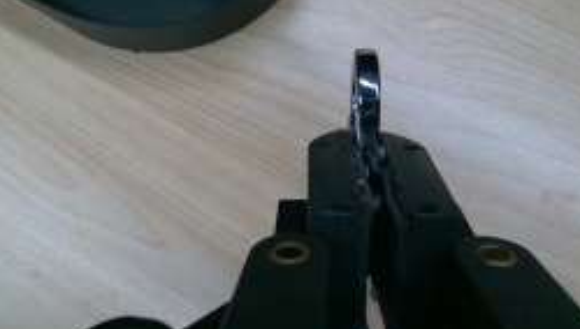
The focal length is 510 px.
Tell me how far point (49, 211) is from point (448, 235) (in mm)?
202

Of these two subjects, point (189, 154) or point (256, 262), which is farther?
point (189, 154)

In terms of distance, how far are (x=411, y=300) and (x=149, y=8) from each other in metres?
0.205

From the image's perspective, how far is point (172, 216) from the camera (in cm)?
22.8

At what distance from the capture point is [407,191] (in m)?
0.083

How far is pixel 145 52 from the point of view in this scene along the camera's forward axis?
9.40 inches

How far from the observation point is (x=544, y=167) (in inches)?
8.96

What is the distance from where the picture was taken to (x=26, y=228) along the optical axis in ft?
0.754

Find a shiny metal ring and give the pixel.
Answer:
(365, 93)

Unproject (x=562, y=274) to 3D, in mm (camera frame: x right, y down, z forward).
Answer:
(124, 50, 222)

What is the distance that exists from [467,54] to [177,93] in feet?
0.452

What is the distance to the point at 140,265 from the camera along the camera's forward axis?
0.741 ft

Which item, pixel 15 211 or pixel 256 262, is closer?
pixel 256 262

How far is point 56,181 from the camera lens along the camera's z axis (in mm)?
232

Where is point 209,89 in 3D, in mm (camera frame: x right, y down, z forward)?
(-37, -35, 236)

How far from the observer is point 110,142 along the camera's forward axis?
9.20 inches

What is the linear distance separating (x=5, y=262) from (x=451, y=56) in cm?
22.2
